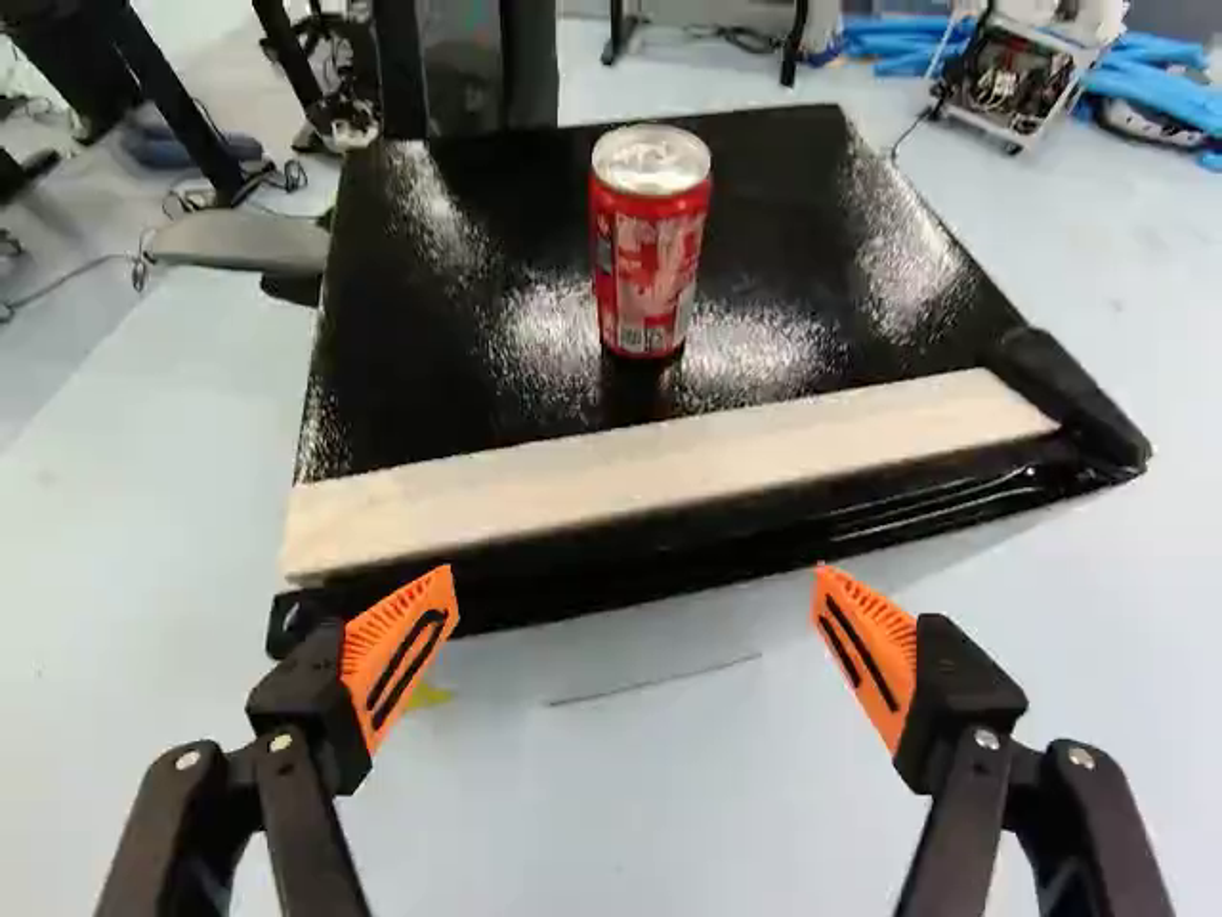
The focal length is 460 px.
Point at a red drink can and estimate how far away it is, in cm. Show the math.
Location: (650, 249)
Edge pixels: (590, 241), (701, 241)
Apparent size = 701 − 590 = 111 px
Actual size ≈ 5.5 cm
Distance from the camera = focal length × actual size ÷ apparent size = 460 × 5.5 ÷ 111 = 22.8 cm
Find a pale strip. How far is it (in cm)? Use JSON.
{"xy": [650, 474], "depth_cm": 24.6}
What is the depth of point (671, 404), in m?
0.27
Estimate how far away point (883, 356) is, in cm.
29.0
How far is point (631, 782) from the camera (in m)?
0.84
